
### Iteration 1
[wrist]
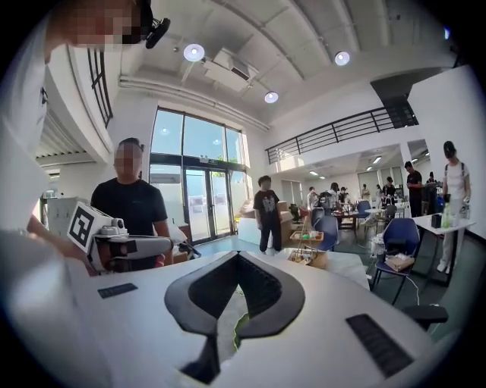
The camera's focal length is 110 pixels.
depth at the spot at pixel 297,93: 3.71 m
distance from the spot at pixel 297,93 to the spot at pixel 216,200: 5.61 m
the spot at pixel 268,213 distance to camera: 2.09 m

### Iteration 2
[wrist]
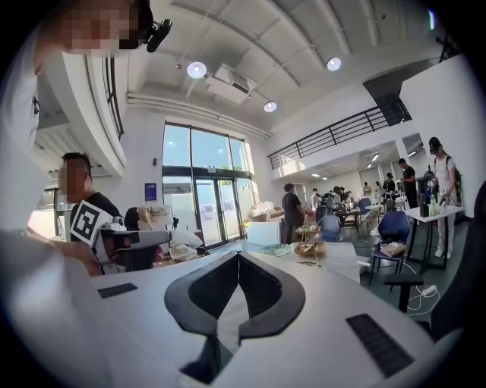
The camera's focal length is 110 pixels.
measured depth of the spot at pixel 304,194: 7.55 m
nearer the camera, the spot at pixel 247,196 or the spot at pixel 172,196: the spot at pixel 172,196
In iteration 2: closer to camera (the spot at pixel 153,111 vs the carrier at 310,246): the carrier at 310,246
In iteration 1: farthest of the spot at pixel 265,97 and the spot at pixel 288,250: the spot at pixel 265,97
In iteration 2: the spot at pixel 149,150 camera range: 2.52 m
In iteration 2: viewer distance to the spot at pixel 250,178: 4.86 m
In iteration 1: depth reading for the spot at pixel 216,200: 3.76 m
